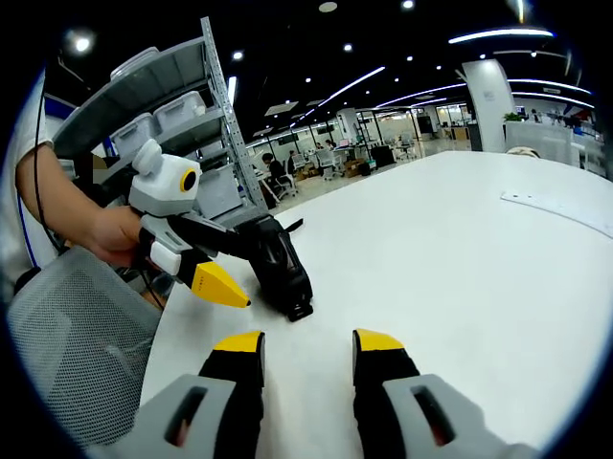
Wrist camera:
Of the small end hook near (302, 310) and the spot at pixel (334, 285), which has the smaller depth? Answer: The small end hook near (302, 310) is in front.
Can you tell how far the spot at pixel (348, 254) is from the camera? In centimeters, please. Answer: I'd estimate 24.8 centimeters.
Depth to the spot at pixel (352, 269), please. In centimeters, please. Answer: Looks like 21.8 centimeters.
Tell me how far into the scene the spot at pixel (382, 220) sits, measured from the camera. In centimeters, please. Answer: Somewhere near 30.6 centimeters.
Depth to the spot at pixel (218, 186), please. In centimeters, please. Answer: Approximately 103.9 centimeters.
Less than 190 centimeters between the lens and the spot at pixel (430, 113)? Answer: No
